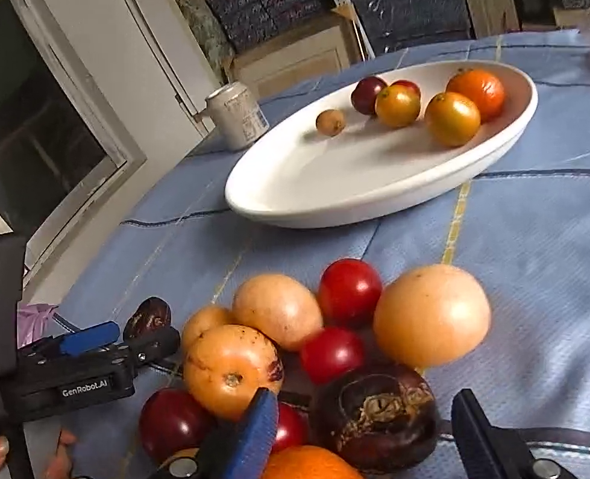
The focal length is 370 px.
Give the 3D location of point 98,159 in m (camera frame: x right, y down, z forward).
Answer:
(-0.820, -0.358, 1.362)

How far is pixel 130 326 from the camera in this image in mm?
254

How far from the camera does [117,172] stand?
1388 millimetres

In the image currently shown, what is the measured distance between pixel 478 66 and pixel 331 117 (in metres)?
0.151

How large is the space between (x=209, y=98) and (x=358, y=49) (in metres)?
0.965

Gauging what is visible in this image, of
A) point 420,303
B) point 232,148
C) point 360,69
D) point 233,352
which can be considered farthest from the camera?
point 360,69

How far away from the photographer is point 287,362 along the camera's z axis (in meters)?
0.176

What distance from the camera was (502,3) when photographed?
3.058ft

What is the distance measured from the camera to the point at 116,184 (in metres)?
1.335

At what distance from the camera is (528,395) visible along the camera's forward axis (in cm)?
10.7

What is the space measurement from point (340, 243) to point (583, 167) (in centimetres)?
16.4

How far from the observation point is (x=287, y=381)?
169 millimetres

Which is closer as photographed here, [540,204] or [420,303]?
[420,303]

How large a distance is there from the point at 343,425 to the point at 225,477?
0.054 m

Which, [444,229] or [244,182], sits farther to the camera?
[244,182]

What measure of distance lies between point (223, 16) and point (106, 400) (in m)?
1.800

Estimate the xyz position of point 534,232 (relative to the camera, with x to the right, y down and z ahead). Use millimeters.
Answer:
(120, -8, 161)

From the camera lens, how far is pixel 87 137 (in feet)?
4.330

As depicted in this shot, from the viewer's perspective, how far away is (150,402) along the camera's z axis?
0.507 feet

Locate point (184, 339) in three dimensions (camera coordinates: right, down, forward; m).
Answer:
(-0.063, 0.053, 0.196)

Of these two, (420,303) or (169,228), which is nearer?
(420,303)

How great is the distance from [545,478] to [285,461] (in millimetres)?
75

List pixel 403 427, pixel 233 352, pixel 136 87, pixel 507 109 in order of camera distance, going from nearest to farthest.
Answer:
pixel 403 427
pixel 233 352
pixel 507 109
pixel 136 87
